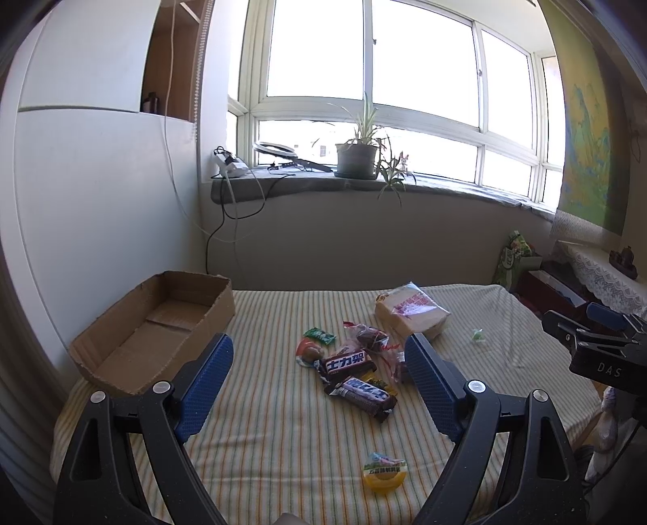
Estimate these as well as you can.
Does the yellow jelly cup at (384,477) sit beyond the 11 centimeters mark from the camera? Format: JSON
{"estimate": true}
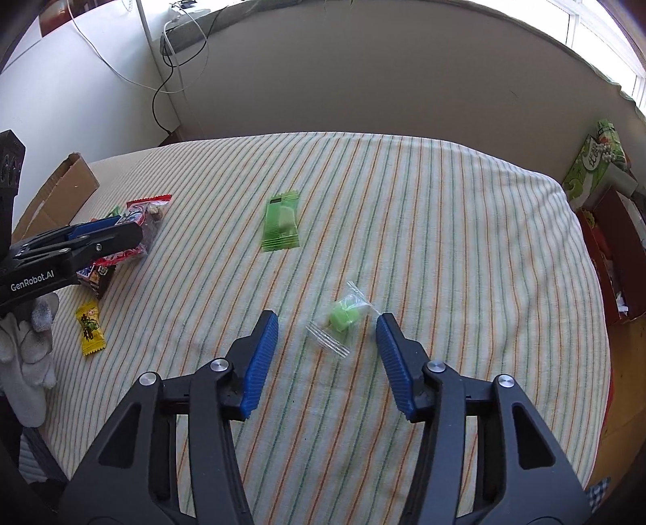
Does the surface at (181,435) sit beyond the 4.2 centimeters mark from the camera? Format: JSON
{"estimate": true}
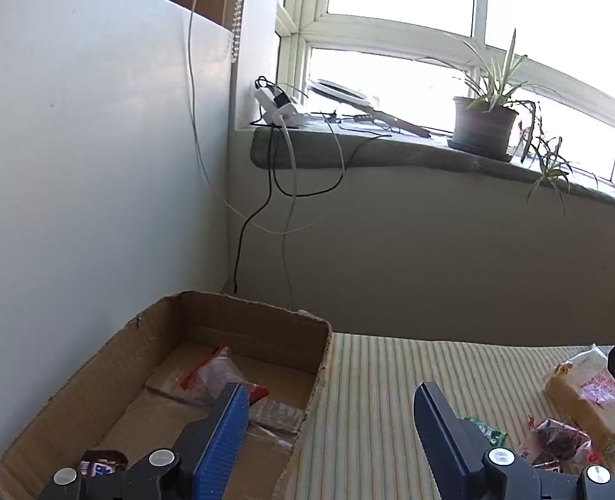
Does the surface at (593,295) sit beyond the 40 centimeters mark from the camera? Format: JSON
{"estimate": true}
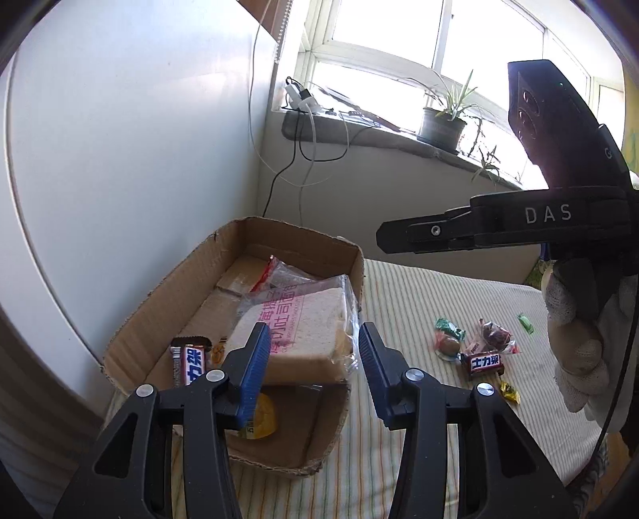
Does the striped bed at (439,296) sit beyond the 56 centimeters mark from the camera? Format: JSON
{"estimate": false}
